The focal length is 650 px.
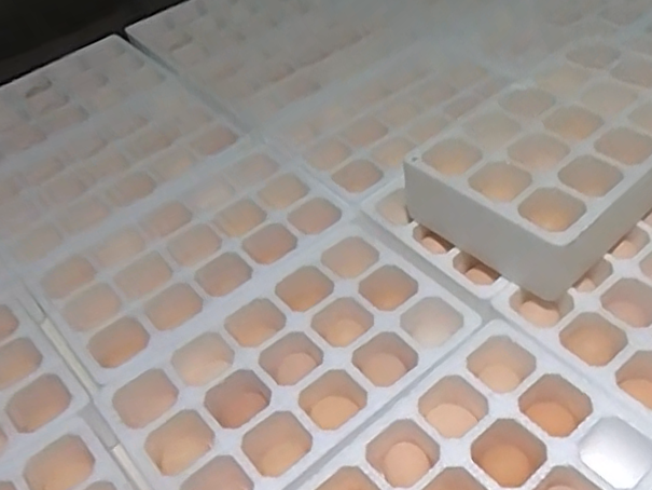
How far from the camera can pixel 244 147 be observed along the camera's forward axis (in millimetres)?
782

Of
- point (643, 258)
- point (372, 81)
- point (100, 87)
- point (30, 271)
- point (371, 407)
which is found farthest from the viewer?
point (100, 87)

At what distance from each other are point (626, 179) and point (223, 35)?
2.135 feet

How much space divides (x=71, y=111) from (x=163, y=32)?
20.4cm

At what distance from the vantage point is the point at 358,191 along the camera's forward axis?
704mm

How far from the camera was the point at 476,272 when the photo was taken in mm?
633

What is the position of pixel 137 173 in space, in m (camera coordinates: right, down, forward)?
(-0.218, -0.082, 0.794)

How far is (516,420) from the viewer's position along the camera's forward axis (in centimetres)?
48.2

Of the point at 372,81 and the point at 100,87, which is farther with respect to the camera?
the point at 100,87

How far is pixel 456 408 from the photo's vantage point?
531 mm

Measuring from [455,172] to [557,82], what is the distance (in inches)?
6.96

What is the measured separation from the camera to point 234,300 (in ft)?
2.029

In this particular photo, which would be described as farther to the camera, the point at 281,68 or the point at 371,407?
the point at 281,68

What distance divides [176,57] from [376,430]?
2.243 ft

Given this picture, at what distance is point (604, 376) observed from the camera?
1.639ft

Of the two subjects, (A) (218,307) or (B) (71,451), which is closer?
(B) (71,451)

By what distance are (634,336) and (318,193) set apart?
35.3 cm

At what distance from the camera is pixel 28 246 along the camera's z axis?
0.731 meters

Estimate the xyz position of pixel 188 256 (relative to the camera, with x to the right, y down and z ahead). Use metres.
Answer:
(-0.137, 0.012, 0.670)

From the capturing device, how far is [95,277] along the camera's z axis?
66.6 centimetres

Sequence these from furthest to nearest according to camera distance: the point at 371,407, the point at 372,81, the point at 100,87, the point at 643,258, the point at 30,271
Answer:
1. the point at 100,87
2. the point at 372,81
3. the point at 30,271
4. the point at 643,258
5. the point at 371,407

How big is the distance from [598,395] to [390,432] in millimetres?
169

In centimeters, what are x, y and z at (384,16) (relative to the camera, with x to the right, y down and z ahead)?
(9.0, -34.2, 100.3)
